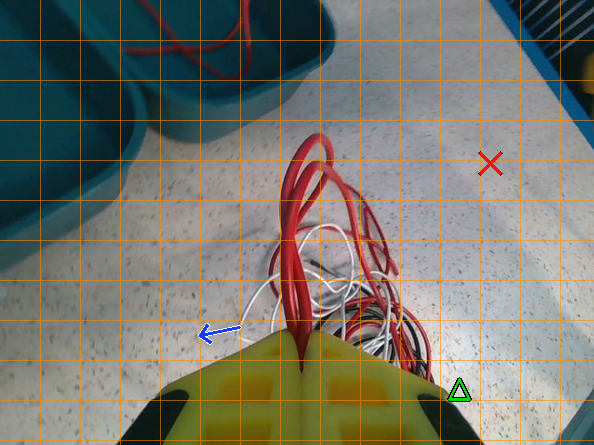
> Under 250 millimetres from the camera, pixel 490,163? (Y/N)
N
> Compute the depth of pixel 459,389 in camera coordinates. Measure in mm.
Approximately 275 millimetres.
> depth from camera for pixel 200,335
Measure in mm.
The camera is 221 millimetres from pixel 200,335.
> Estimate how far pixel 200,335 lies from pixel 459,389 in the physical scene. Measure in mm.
I get 201 millimetres.
